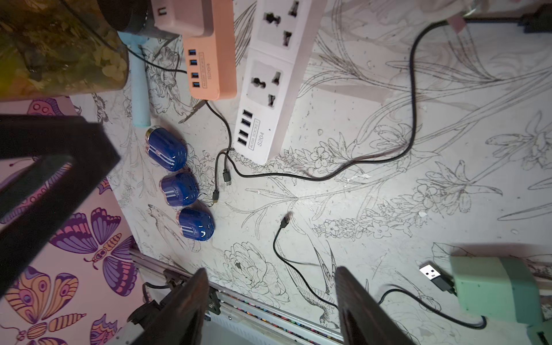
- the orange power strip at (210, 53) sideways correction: 66 mm left.
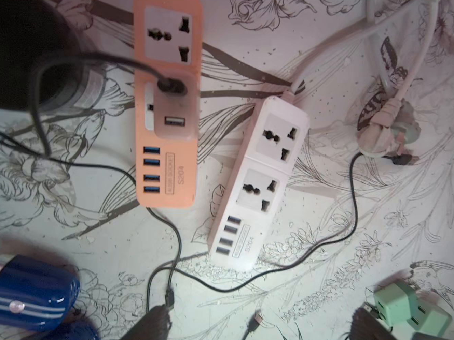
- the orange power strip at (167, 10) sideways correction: 68 mm left.
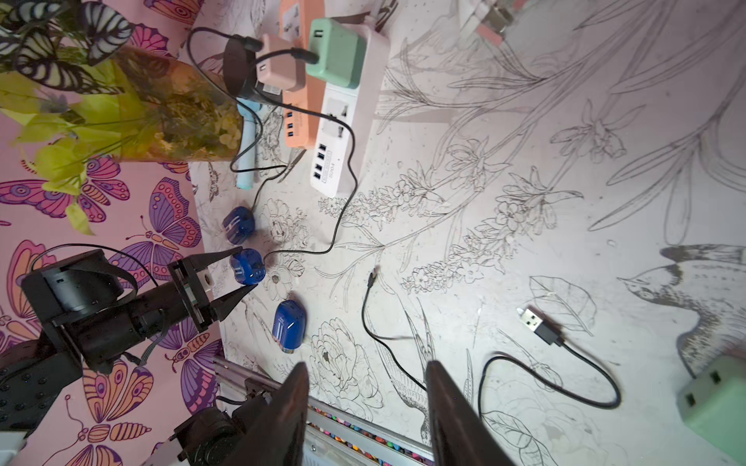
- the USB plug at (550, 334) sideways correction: 136 mm right.
